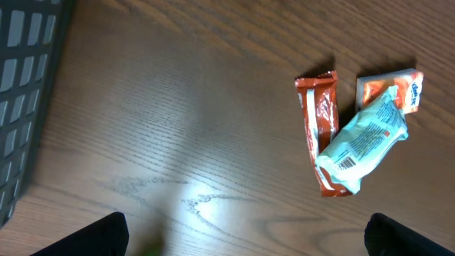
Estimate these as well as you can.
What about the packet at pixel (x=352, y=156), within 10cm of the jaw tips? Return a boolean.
false
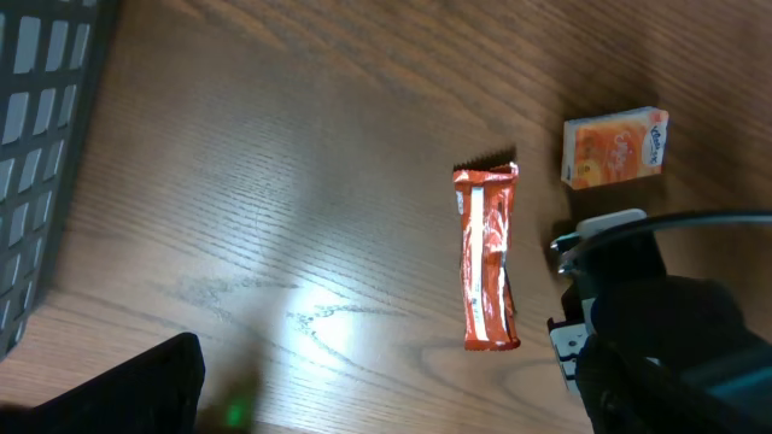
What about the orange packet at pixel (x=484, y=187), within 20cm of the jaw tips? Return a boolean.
false
